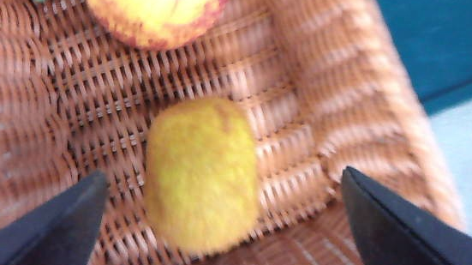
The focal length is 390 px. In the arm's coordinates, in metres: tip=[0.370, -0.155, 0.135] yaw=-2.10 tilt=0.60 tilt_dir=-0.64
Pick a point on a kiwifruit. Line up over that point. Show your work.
Kiwifruit: at (200, 171)
Spot straight below the gripper: (221, 180)
Offset right in the image ≈ -0.008 m
Offset up in the image ≈ 0.004 m
Image right, in the arm's axes = (cos(yaw), sin(yaw)) = (cos(-2.10), sin(-2.10)) = (-0.505, -0.863)
Image up, in the arm's axes = (-sin(yaw), cos(yaw)) = (0.863, -0.505)
Move = offset right · image right + offset up · image up = -0.008 · (-0.505, -0.863) + 0.004 · (0.863, -0.505) = (0.007, 0.005) m
Goal = tip + move = (0.370, -0.155) + (0.007, 0.005) = (0.377, -0.150) m
Distance to move = √(0.007² + 0.005²) = 0.009 m
Already lined up (within 0.02 m)? 0.009 < 0.02, so yes
